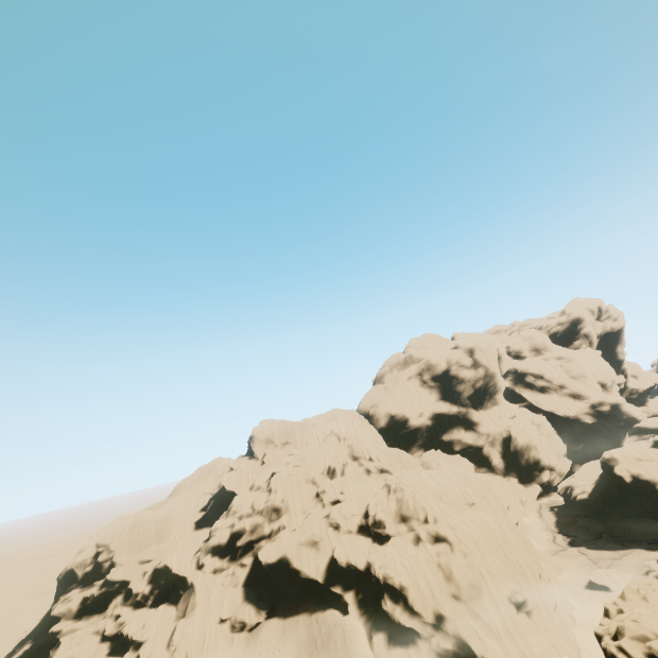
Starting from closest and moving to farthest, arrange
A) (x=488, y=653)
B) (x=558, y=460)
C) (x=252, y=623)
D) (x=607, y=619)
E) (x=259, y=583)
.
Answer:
(x=607, y=619) → (x=488, y=653) → (x=252, y=623) → (x=259, y=583) → (x=558, y=460)

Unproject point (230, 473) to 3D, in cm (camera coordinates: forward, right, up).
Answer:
(6286, -1835, -2819)

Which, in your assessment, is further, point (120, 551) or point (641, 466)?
point (120, 551)

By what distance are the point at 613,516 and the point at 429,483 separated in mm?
28472

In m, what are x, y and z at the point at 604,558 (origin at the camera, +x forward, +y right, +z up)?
(43.56, 36.34, -31.08)

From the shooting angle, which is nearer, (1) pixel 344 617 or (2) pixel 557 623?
(2) pixel 557 623

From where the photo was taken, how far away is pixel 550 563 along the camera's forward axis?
144 feet

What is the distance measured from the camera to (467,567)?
102 feet

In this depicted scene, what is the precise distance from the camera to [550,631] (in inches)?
1103

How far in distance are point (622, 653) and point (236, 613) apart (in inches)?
1724

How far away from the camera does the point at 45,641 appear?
2024 inches

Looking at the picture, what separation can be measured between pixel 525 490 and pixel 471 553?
159 ft

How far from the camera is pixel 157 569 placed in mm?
51450

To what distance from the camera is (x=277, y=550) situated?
45.1 metres

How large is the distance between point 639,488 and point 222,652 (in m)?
59.0

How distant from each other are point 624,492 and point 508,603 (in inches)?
1379

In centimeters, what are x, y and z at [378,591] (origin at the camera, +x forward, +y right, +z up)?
(3493, 520, -2831)

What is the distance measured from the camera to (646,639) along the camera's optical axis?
530 inches

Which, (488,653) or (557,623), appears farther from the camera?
(557,623)

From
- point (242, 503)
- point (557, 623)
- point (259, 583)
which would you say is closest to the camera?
point (557, 623)

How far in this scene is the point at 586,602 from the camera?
36.0 m

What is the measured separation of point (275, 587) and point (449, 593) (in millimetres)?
25581

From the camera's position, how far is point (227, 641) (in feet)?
129
